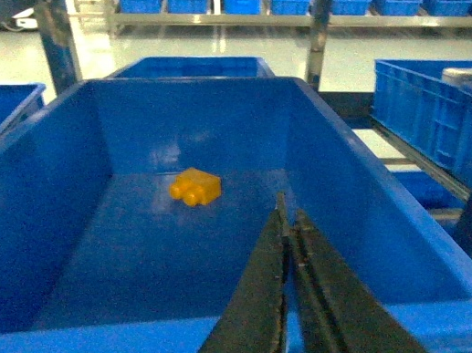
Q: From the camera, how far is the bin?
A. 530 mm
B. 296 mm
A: A. 530 mm
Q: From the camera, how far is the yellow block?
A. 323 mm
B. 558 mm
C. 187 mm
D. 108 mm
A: B. 558 mm
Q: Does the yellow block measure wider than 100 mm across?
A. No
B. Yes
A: A. No
